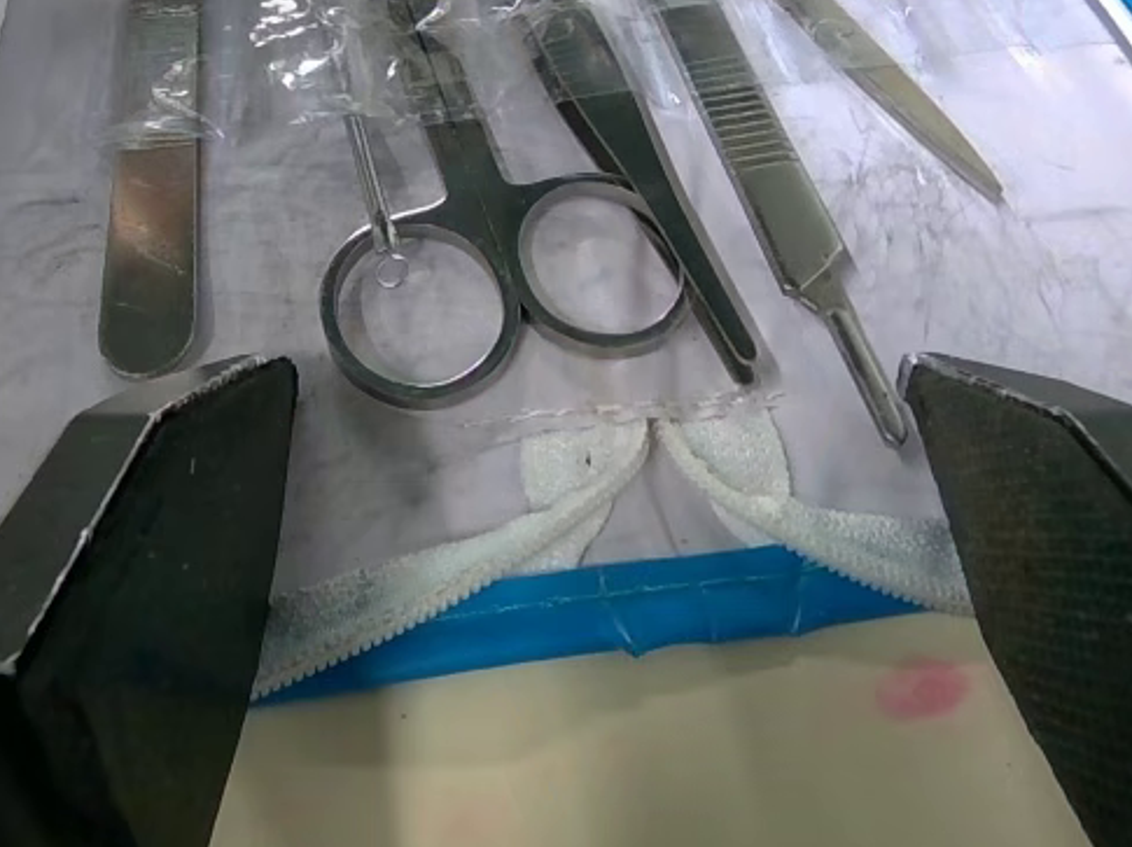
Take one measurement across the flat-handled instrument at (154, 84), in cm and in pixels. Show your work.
True span ≈ 1.1 cm
Opposite edges: (117, 83), (204, 86)
Span in pixels = sqrt((204 - 117)^2 + (86 - 83)^2) = 87 px
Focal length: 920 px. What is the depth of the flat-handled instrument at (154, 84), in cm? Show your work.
Depth = focal length * true span / span in pixels = 920 * 1.1 / 87 = 11.6 cm
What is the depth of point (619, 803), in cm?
7.9
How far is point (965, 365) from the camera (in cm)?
9.2
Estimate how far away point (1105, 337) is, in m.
0.105
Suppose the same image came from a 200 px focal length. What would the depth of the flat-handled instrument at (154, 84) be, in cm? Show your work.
Depth = focal length * true span / span in pixels = 200 * 1.1 / 87 = 2.5 cm
